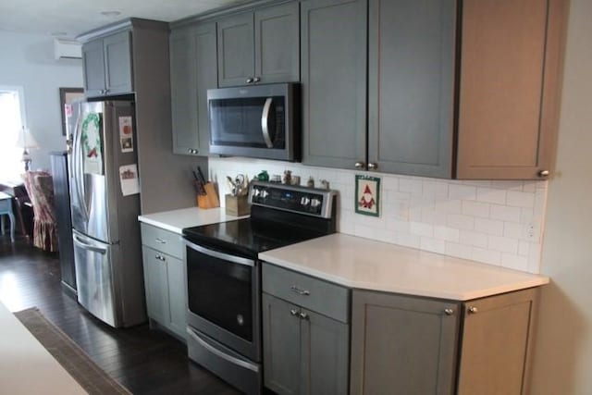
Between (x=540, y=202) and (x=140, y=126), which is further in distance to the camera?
(x=140, y=126)

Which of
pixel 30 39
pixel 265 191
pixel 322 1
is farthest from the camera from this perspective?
pixel 30 39

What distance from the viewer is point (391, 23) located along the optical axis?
7.23ft

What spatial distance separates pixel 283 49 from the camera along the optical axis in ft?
8.90

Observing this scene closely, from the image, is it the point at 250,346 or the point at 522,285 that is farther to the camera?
the point at 250,346

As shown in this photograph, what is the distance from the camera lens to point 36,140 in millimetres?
6609

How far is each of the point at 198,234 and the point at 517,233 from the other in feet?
5.70

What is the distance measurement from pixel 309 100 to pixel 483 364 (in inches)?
59.6

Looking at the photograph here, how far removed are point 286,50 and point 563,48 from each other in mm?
1352

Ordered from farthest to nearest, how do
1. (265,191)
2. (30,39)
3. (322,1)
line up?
1. (30,39)
2. (265,191)
3. (322,1)

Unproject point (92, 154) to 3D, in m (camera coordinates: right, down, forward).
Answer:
(-1.48, -0.31, 3.57)

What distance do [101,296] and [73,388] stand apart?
8.85ft

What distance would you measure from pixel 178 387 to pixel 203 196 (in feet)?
4.71

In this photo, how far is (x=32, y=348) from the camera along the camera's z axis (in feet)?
4.71

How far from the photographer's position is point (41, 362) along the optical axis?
4.43 ft

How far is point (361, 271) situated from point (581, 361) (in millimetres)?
979

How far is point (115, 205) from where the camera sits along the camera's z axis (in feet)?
11.6

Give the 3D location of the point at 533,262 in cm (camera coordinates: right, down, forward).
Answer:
(105, 29, 218)

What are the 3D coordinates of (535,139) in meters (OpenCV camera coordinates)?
(1.00, -0.24, 2.06)

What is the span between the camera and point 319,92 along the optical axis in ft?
8.41

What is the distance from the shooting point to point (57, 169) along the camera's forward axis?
169 inches

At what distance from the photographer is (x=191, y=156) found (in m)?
3.85

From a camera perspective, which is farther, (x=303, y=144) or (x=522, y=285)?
(x=303, y=144)
